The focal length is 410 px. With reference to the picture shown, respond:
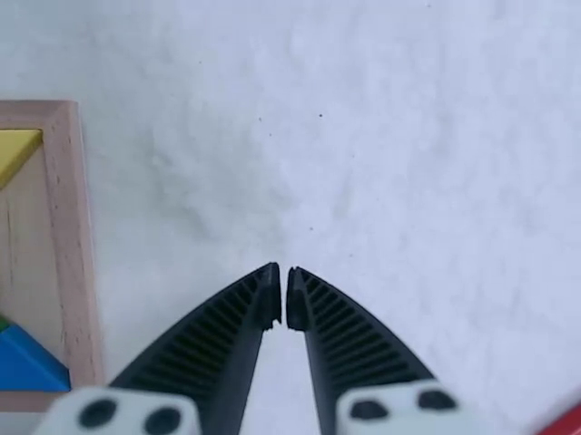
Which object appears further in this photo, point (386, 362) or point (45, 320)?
point (45, 320)

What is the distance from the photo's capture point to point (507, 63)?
0.147 m

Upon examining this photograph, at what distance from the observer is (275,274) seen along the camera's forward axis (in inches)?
4.96

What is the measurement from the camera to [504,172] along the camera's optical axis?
0.154m

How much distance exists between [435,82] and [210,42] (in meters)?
0.081

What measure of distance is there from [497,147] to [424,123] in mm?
29

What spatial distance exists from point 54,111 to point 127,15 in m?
0.042

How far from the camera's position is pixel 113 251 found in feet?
0.513

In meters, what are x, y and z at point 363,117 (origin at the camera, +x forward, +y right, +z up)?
(0.149, 0.023, 0.037)

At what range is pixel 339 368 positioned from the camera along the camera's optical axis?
8.8cm

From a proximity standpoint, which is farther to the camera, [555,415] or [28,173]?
[555,415]

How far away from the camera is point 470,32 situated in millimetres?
145

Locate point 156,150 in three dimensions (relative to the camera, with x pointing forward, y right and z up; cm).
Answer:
(15.0, -5.2, 2.5)

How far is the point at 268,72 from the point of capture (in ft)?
0.479

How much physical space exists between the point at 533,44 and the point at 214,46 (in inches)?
4.45

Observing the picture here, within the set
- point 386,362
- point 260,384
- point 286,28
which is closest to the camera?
point 386,362

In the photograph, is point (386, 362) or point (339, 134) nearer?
point (386, 362)

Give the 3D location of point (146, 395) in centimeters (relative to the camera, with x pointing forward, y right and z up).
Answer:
(7.7, -2.9, -3.4)

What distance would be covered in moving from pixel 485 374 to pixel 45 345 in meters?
0.177

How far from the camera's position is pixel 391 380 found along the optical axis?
8.4 centimetres

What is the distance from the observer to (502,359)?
0.548 ft

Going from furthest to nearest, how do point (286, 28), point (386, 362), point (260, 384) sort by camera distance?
1. point (260, 384)
2. point (286, 28)
3. point (386, 362)

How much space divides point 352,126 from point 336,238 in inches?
1.67
